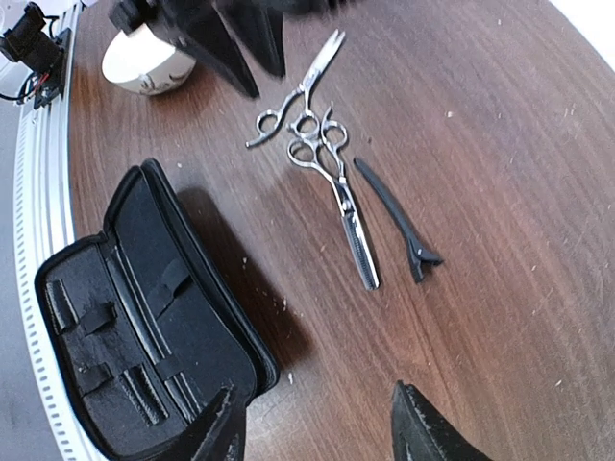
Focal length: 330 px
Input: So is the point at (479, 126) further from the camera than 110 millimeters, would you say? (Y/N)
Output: Y
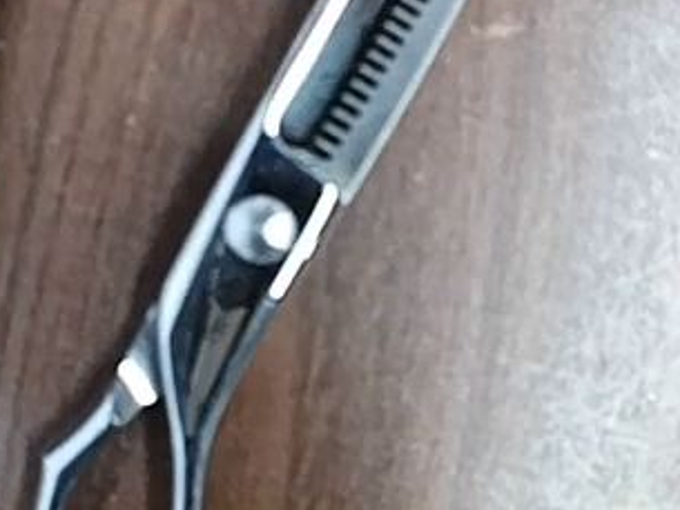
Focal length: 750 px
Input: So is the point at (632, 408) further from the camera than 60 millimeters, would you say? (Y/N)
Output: Y
